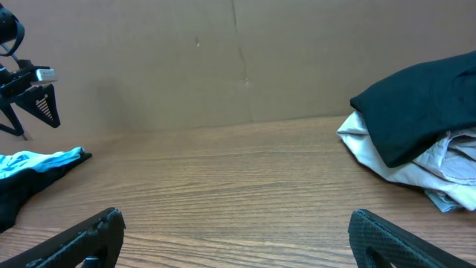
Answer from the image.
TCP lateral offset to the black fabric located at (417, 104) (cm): 22 right
